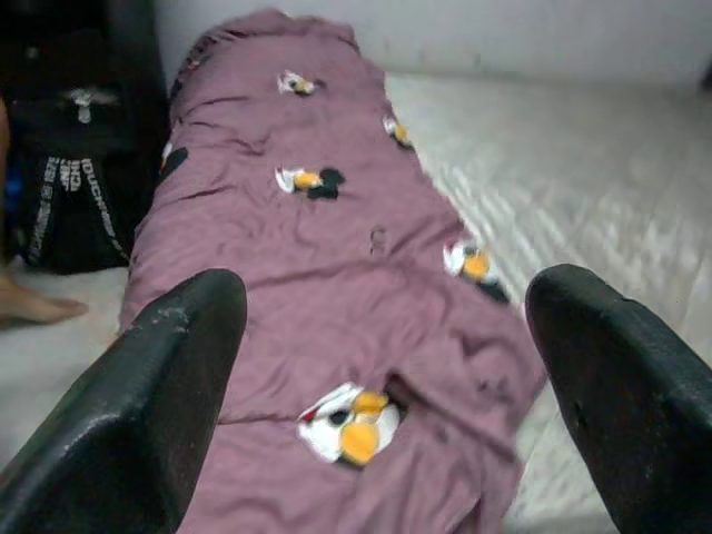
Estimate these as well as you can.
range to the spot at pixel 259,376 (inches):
18.5
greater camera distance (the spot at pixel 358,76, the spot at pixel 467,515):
spot at pixel 358,76
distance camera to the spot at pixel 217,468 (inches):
15.3
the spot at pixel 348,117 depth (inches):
40.5
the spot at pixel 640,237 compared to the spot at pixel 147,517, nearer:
spot at pixel 147,517
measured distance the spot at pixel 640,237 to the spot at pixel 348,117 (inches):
25.2
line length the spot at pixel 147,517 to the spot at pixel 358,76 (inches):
50.7
